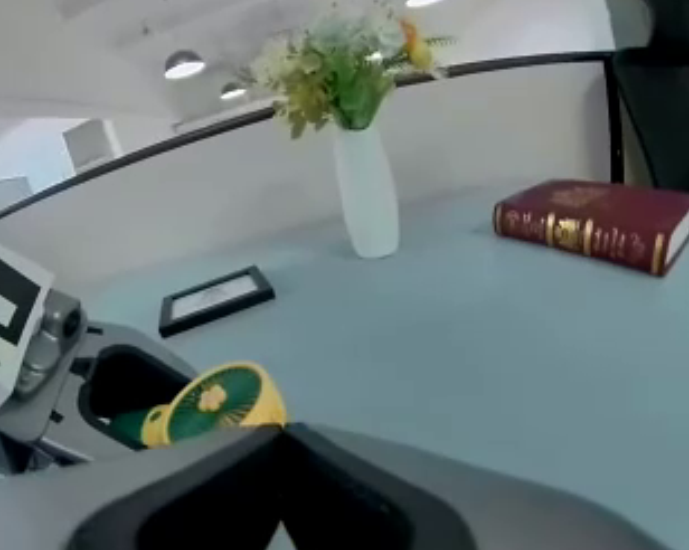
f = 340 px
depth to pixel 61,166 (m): 3.80
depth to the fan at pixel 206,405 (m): 0.19
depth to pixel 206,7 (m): 3.78
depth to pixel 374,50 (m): 0.32
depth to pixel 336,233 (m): 0.62
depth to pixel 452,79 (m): 0.64
